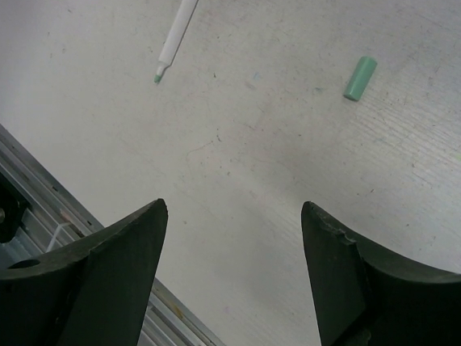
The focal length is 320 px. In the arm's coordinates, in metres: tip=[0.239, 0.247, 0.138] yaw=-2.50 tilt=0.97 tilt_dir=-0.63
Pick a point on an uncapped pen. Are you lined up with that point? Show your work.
Uncapped pen: pixel (180, 27)
Going straight down, the gripper lands at: (297, 196)
Offset right in the image ≈ -0.108 m
Offset up in the image ≈ 0.156 m
Image right, in the arm's axes = (cos(yaw), sin(yaw)) = (cos(-2.50), sin(-2.50)) = (-0.801, -0.598)
Image up, in the arm's axes = (-sin(yaw), cos(yaw)) = (0.598, -0.801)
Move = offset right · image right + offset up · image up = -0.108 · (-0.801, -0.598) + 0.156 · (0.598, -0.801) = (0.180, -0.060) m
New position = tip + move = (0.239, 0.247) + (0.180, -0.060) = (0.419, 0.187) m
Length of the move = √(0.180² + (-0.060)²) = 0.190 m
Lined up (within 0.02 m)? 0.190 ≥ 0.02, so no
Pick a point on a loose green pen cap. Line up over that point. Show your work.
Loose green pen cap: pixel (359, 77)
Going straight down, the gripper lands at: (297, 196)
Offset right in the image ≈ 0.050 m
Offset up in the image ≈ 0.090 m
Image right, in the arm's axes = (cos(yaw), sin(yaw)) = (cos(-2.50), sin(-2.50)) = (-0.801, -0.598)
Image up, in the arm's axes = (-sin(yaw), cos(yaw)) = (0.598, -0.801)
Move = offset right · image right + offset up · image up = 0.050 · (-0.801, -0.598) + 0.090 · (0.598, -0.801) = (0.014, -0.102) m
New position = tip + move = (0.239, 0.247) + (0.014, -0.102) = (0.253, 0.145) m
Length of the move = √(0.014² + (-0.102)²) = 0.103 m
Already lined up (within 0.02 m)? 0.103 ≥ 0.02, so no
